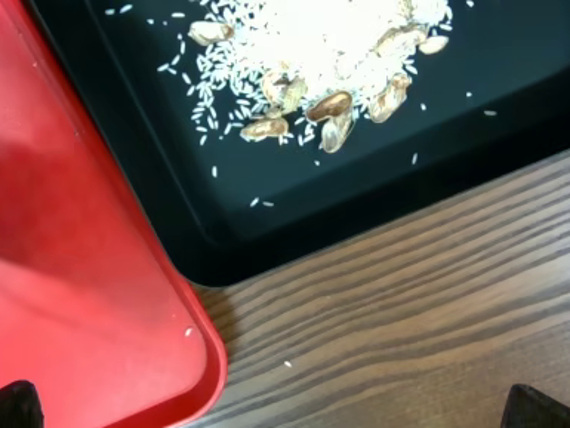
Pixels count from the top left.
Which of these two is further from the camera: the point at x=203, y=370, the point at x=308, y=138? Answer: The point at x=203, y=370.
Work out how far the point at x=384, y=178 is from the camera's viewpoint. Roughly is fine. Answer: 271 millimetres.
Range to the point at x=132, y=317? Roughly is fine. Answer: 302 millimetres.
